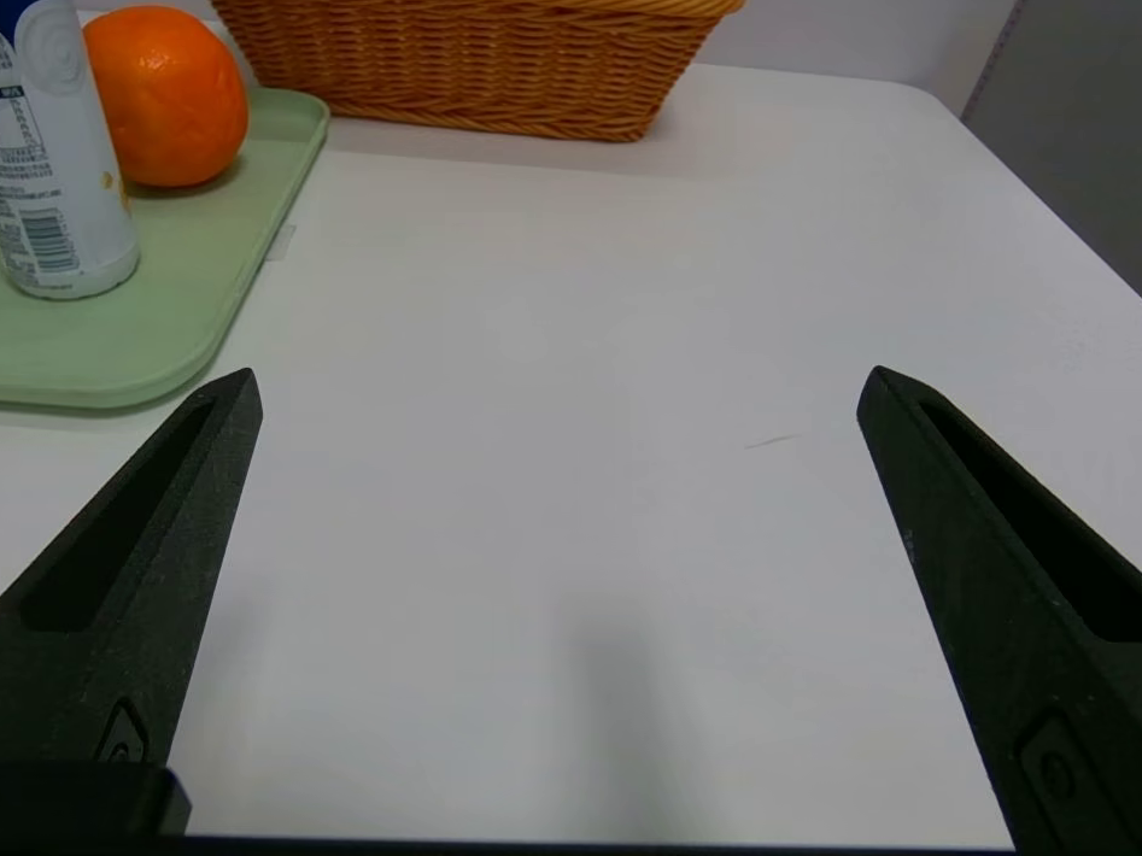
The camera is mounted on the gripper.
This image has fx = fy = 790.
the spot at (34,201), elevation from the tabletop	4.6 centimeters
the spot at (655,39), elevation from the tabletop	6.5 centimeters
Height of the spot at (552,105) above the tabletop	2.1 centimeters
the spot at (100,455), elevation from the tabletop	0.0 centimeters
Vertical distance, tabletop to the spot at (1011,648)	11.4 centimeters
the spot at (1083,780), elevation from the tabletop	11.5 centimeters
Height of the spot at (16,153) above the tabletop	6.3 centimeters
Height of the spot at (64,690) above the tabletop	11.8 centimeters
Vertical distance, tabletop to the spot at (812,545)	0.0 centimeters
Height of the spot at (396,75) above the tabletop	3.0 centimeters
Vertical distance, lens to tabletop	18.2 centimeters
